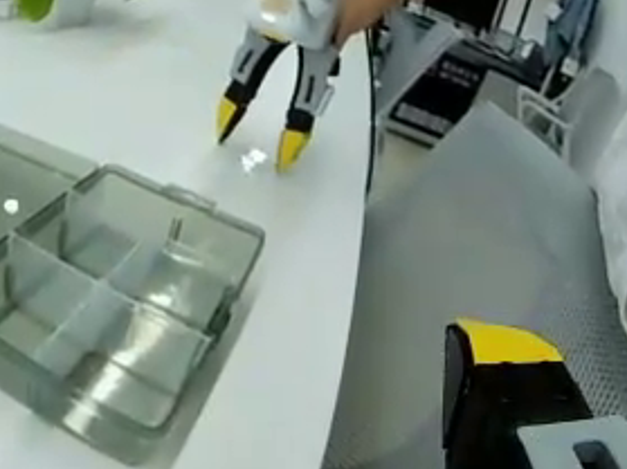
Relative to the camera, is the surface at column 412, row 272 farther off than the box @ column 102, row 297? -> Yes
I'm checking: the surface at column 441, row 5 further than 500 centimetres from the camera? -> No
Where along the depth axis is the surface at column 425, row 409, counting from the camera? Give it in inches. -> 9.9 inches
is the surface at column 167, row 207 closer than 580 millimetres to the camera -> Yes
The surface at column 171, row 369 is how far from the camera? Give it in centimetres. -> 24.1 centimetres
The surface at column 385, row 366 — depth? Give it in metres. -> 0.301 metres
